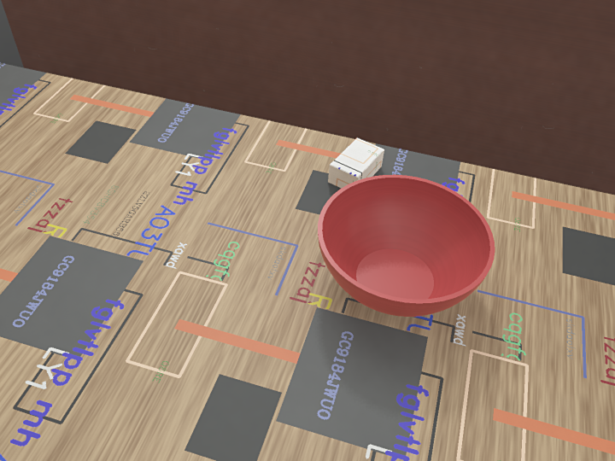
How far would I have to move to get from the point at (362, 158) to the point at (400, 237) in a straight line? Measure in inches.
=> 4.1
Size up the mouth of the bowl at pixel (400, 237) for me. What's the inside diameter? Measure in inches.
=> 5.4
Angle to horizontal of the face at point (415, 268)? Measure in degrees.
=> 0
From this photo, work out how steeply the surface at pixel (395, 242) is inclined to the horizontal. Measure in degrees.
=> 44
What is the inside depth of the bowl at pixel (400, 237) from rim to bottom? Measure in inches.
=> 2.3
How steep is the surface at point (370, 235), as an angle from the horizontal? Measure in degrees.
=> 48
